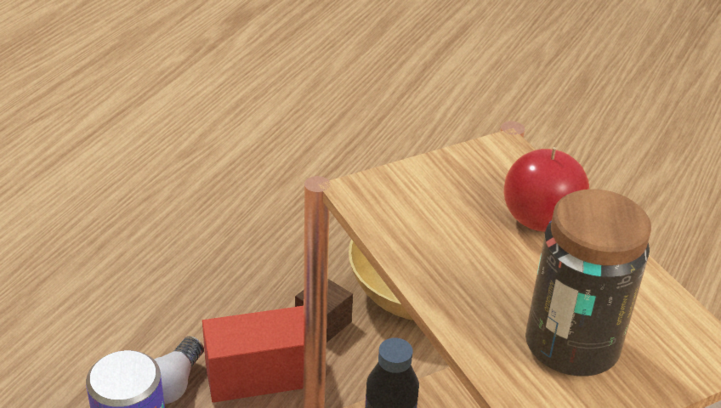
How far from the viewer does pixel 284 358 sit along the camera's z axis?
105.7cm

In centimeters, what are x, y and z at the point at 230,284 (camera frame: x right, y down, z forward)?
(-15.0, 9.3, 121.1)

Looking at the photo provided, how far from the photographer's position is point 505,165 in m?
0.891

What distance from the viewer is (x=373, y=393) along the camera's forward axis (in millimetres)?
942

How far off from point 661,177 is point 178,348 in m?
0.698

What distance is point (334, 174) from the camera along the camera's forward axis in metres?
1.380

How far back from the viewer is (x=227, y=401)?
3.531 feet

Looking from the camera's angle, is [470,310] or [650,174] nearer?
[470,310]

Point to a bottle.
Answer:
[393, 377]

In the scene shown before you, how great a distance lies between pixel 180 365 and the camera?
1059 mm

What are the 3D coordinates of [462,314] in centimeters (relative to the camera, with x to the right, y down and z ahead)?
(7.3, 7.9, 75.0)

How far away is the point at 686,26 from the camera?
172.6 cm

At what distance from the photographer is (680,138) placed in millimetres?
1476

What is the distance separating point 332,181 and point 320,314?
0.143 metres

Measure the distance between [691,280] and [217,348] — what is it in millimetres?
577

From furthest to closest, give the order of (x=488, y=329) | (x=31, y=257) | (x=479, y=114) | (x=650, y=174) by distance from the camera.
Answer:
(x=479, y=114) → (x=650, y=174) → (x=31, y=257) → (x=488, y=329)

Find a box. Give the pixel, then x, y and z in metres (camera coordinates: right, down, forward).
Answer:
(254,354), at (-0.105, 0.149, 1.043)

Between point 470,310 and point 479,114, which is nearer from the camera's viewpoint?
point 470,310

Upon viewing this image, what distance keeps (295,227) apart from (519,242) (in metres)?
0.522
